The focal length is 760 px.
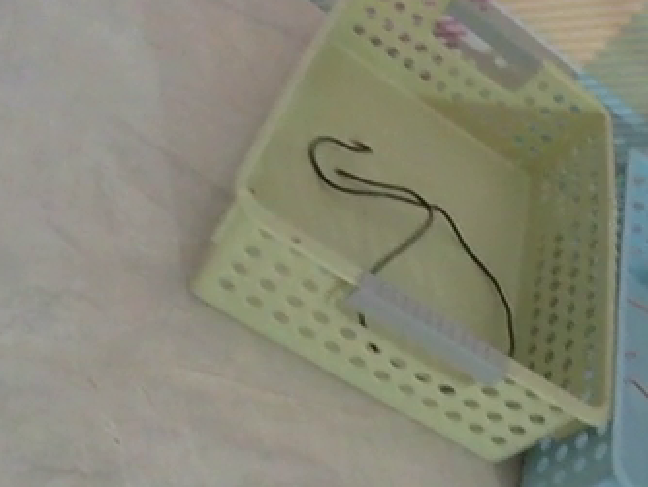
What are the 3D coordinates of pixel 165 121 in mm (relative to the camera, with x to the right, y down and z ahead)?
(-87, -68, 439)

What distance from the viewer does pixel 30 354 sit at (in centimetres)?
32.5

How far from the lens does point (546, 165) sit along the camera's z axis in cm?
57.3

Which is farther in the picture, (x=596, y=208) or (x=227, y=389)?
(x=596, y=208)

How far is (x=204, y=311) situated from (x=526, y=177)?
31.0 cm

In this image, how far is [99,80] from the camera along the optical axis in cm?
43.4

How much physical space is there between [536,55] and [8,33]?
338 millimetres

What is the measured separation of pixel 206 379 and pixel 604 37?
1.314ft

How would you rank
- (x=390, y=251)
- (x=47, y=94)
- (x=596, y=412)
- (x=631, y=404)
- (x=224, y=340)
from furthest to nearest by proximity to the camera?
(x=631, y=404) → (x=390, y=251) → (x=47, y=94) → (x=224, y=340) → (x=596, y=412)

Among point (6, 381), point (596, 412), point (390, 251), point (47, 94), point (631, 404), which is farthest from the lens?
point (631, 404)

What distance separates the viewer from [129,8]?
481mm

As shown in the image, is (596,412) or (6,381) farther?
(596,412)

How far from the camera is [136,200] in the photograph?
39.7 cm

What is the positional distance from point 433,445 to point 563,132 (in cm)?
27.8

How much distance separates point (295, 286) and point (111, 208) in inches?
4.23

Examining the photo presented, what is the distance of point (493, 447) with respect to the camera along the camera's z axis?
15.53 inches

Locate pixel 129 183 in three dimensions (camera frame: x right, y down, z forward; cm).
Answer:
(-9.8, -3.0, 40.1)

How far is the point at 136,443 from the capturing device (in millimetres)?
323

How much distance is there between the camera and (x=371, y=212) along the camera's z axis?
0.476 metres

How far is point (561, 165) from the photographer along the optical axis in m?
0.559

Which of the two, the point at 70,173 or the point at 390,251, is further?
the point at 390,251

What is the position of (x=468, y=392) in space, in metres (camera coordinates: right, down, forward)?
(0.071, 0.073, 0.365)
